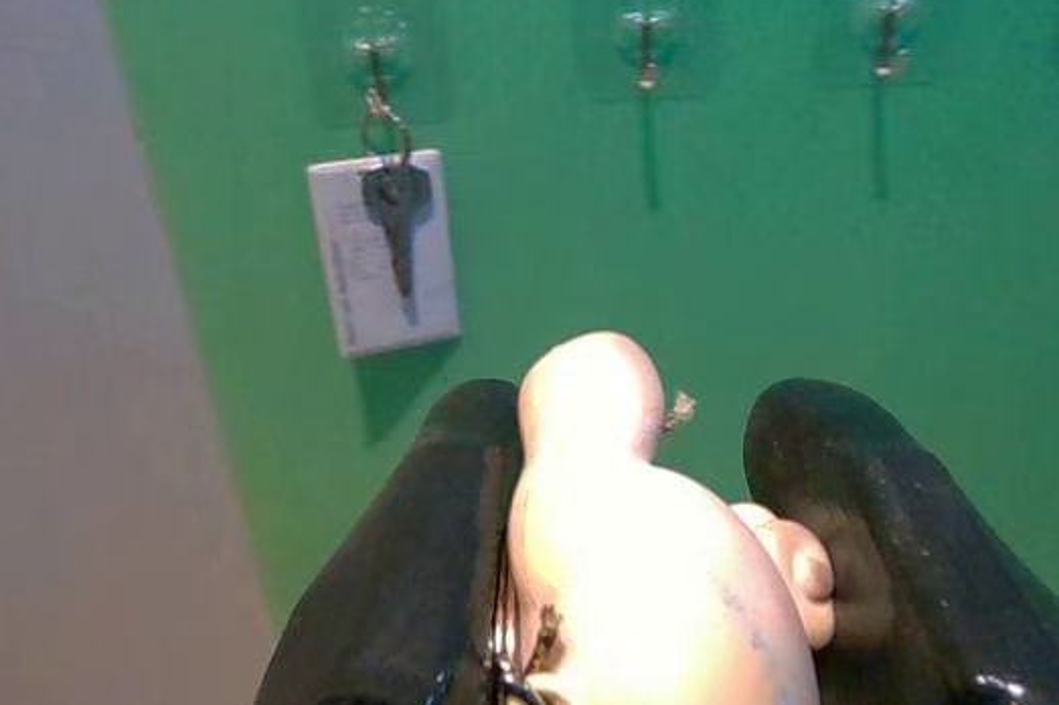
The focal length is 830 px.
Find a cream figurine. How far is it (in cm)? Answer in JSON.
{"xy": [691, 602], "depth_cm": 6.1}
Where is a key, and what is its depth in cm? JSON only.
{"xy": [395, 191], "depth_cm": 32.2}
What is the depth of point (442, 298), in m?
0.350
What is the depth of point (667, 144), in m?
0.332
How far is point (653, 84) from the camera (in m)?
0.321
